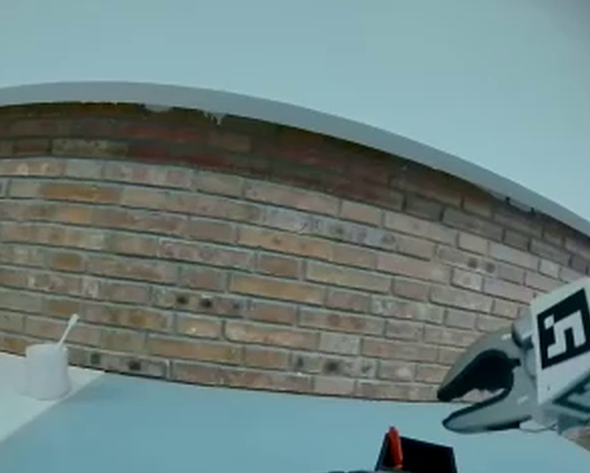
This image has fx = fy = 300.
Report the depth value at the spot at pixel 474,248. Tell me briefly.
78.3 centimeters, roughly.
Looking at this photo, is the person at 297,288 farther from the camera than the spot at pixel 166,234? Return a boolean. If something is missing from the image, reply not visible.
not visible
Less than 47 centimeters from the camera: is that where the holder at 427,467 is? Return a boolean. If something is missing from the image, reply not visible.
true
